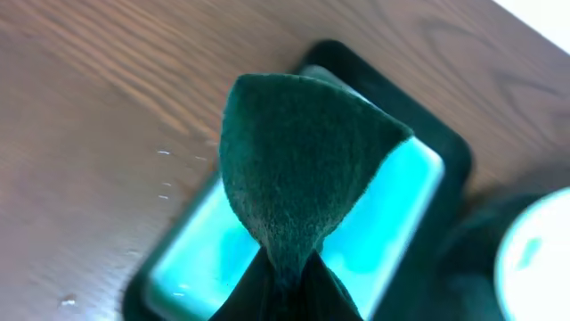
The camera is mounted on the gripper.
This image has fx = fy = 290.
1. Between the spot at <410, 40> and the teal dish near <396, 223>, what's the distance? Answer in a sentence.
The Euclidean distance from the spot at <410, 40> to the teal dish near <396, 223> measures 203 millimeters.
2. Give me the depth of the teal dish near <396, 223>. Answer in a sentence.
The teal dish near <396, 223> has a depth from the camera of 273 millimeters.
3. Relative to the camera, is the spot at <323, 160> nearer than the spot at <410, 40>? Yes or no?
Yes.
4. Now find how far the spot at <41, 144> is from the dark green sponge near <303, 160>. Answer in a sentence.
Going straight from the dark green sponge near <303, 160> to the spot at <41, 144> covers 240 millimeters.
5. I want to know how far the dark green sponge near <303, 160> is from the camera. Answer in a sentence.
From the look of it, the dark green sponge near <303, 160> is 86 millimeters from the camera.
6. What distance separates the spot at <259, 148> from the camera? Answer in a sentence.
From the viewpoint of this photo, the spot at <259, 148> is 88 millimeters away.
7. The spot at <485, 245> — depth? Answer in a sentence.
The distance from the camera to the spot at <485, 245> is 290 millimeters.
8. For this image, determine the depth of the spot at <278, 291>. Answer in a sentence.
The spot at <278, 291> is at a depth of 76 millimeters.
